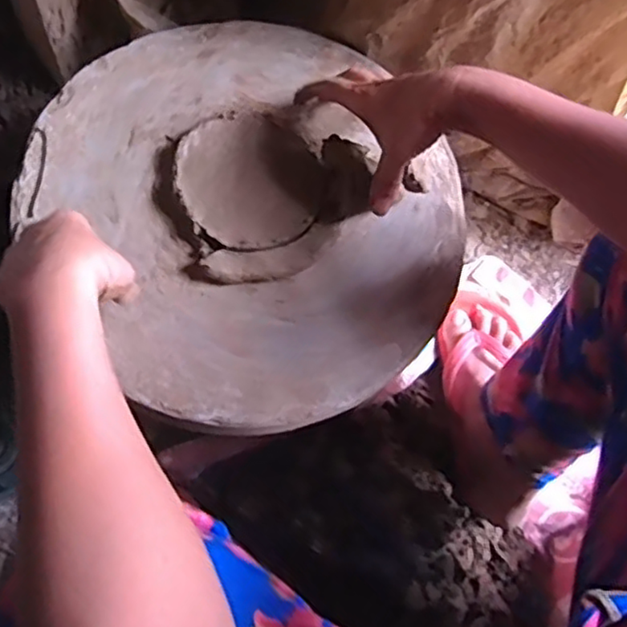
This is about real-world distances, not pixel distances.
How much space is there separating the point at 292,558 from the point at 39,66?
22.57 inches

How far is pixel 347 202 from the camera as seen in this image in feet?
1.568

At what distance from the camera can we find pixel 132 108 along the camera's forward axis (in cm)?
50.5

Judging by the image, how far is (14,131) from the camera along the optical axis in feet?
2.195

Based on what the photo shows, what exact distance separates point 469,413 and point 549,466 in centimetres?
9.3

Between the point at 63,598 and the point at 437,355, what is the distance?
53.6 cm

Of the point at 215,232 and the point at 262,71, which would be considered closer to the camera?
the point at 215,232

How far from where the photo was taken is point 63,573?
0.787 feet

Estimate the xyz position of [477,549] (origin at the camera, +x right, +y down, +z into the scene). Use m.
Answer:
(0.156, 0.222, 0.681)

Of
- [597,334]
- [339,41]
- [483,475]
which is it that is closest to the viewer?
[597,334]

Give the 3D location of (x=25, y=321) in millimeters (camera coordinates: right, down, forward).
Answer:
(-138, 3, 299)

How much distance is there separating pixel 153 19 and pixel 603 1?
40.2 centimetres

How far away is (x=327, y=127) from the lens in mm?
530

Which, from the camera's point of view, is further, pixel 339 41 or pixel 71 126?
pixel 339 41

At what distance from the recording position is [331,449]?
637mm

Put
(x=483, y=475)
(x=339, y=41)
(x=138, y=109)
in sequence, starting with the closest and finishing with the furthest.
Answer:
(x=138, y=109) → (x=339, y=41) → (x=483, y=475)

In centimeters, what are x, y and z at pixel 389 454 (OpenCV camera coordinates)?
(6.8, 12.5, 63.0)

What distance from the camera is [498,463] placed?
0.624 meters

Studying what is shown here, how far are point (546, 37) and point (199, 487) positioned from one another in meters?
0.559

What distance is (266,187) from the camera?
488 mm

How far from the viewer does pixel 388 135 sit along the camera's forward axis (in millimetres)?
436

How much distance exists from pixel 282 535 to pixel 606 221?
1.337ft
